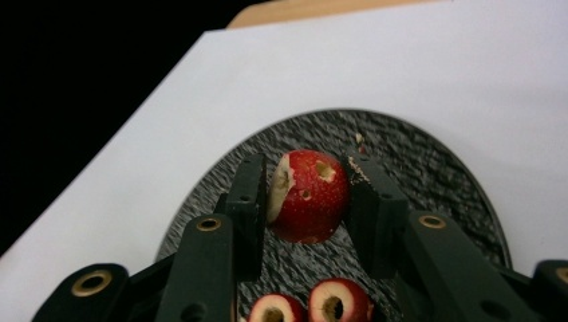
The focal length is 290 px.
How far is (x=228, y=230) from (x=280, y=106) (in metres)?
0.225

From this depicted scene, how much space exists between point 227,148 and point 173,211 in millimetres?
78

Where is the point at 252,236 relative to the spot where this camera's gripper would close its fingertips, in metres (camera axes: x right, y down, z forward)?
(-0.017, 0.011, -0.036)

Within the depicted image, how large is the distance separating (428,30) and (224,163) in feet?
0.655

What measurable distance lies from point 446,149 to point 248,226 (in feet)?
0.385

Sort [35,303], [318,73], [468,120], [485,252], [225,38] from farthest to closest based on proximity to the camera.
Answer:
[225,38] → [35,303] → [318,73] → [468,120] → [485,252]

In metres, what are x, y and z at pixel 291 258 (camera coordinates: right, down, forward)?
(0.005, 0.057, 0.172)

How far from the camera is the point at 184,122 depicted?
37.0 cm

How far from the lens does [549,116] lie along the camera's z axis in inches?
6.03

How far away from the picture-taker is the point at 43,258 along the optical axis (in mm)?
352

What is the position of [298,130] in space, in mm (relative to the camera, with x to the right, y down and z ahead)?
(11, -23, 217)

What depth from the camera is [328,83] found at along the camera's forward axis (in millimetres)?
264

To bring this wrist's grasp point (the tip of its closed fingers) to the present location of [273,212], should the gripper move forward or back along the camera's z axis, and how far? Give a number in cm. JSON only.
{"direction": "back", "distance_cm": 1.9}

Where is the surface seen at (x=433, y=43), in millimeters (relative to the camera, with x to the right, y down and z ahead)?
(118, -93, 227)

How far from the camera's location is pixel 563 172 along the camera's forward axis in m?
0.136

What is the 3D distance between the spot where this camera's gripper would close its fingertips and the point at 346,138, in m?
0.089

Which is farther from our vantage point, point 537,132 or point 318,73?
point 318,73

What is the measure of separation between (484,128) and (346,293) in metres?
0.124

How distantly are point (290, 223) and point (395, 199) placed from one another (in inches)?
1.33

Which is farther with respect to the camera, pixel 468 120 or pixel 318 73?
pixel 318 73

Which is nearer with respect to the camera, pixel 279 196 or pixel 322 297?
pixel 279 196

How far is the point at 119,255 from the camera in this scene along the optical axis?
0.277 meters

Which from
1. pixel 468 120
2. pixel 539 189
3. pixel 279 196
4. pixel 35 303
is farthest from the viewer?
pixel 35 303

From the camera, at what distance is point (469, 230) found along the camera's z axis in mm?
122

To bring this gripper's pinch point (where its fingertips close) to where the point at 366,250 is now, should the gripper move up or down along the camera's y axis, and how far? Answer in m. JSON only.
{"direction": "down", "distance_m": 0.017}

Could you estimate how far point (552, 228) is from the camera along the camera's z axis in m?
0.127

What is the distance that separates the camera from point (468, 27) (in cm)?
21.7
